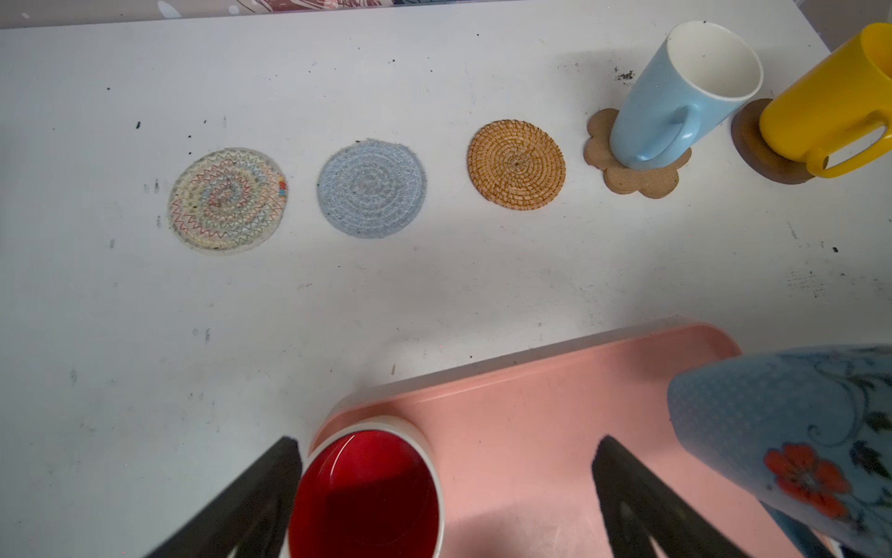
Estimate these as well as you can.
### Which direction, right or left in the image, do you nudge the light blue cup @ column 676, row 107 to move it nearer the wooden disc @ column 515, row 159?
left

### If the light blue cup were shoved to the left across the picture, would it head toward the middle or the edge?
the middle

